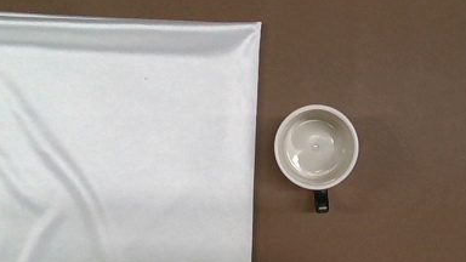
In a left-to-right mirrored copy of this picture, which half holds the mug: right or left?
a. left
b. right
a
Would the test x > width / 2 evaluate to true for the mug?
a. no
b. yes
b
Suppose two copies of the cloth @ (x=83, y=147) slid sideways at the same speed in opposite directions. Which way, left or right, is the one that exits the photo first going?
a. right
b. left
b
